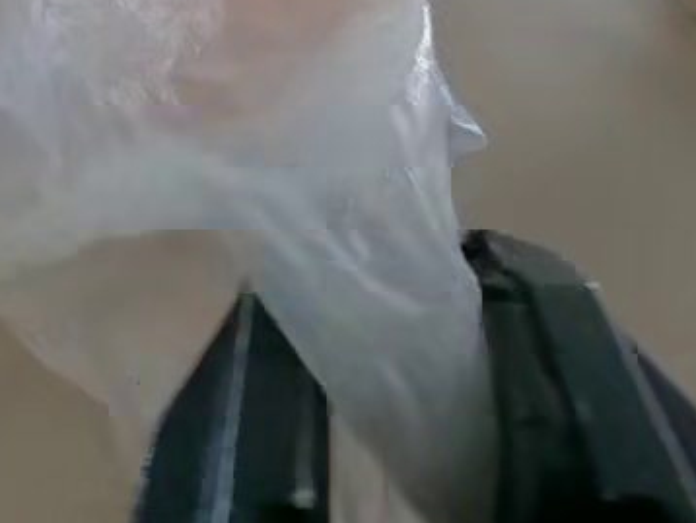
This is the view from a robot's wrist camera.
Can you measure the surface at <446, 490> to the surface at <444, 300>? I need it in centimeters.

About 1.6 cm.

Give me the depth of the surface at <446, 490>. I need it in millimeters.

About 66 mm.

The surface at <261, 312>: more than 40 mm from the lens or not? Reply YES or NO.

YES.

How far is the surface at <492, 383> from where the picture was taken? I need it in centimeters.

About 6.7 cm.

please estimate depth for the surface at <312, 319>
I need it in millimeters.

About 67 mm.

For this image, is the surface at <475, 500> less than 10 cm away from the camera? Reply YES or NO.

YES.

